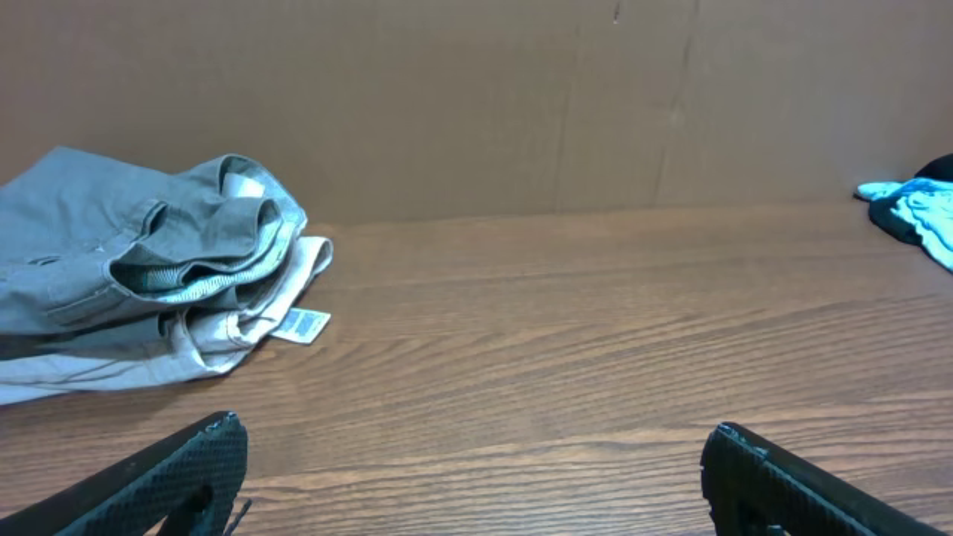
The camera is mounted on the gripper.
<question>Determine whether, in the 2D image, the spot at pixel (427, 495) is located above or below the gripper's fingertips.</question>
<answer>below</answer>
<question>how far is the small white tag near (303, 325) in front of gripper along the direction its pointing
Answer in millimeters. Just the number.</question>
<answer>275</answer>
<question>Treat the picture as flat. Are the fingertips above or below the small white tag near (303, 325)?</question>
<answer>below</answer>
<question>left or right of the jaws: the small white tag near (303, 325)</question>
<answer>left</answer>
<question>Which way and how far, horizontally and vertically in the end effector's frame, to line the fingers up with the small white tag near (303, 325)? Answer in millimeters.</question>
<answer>left 148, down 150</answer>
